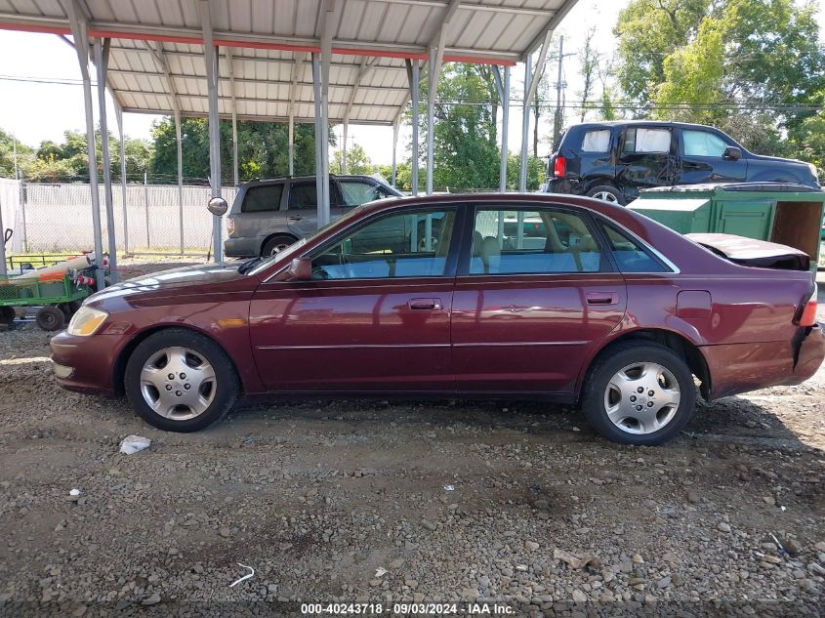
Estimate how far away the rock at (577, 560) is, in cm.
279.7
